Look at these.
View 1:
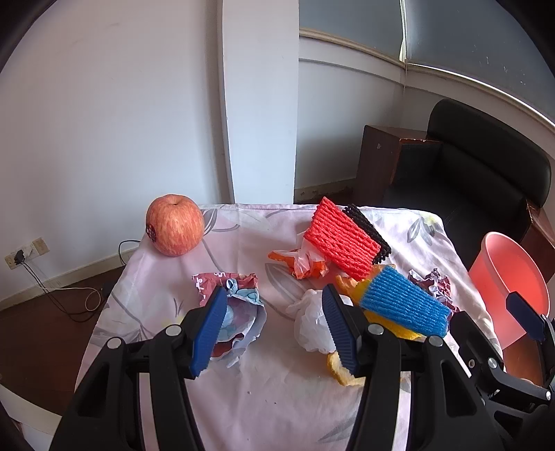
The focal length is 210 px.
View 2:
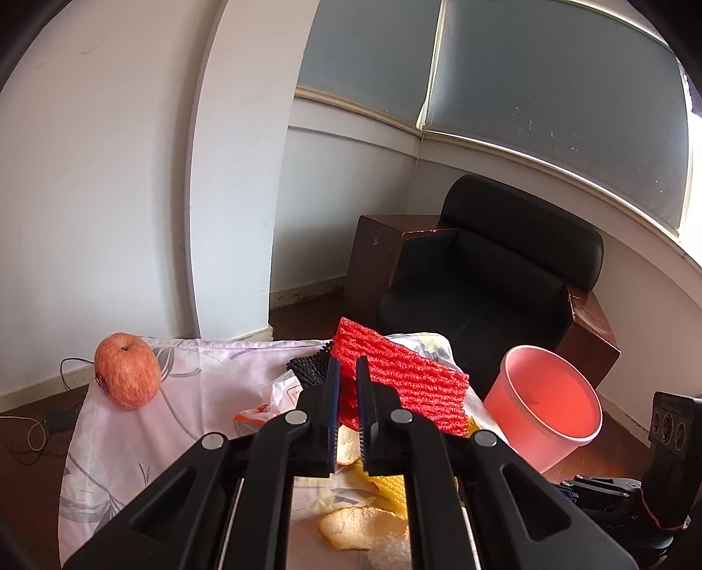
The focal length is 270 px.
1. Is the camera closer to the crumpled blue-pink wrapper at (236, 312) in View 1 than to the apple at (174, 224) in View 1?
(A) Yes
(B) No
A
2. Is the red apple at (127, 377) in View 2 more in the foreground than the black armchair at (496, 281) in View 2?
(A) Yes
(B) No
A
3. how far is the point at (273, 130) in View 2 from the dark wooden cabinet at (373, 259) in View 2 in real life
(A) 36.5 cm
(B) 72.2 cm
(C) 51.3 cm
C
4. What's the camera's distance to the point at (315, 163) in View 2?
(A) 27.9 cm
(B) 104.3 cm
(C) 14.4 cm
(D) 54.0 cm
B
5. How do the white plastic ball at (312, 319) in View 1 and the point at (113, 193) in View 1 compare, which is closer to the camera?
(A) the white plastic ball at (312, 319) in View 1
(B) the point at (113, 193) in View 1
A
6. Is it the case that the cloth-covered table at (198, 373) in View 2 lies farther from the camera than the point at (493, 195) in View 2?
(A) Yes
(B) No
B
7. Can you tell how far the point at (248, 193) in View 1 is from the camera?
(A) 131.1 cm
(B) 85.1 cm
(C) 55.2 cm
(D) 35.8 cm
B
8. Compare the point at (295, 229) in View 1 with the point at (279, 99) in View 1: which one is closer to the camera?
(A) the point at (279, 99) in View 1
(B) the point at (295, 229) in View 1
B
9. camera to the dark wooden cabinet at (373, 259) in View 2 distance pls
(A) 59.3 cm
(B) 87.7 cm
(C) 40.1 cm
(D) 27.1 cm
B
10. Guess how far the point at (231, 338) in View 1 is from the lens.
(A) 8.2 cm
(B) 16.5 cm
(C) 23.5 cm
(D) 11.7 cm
B
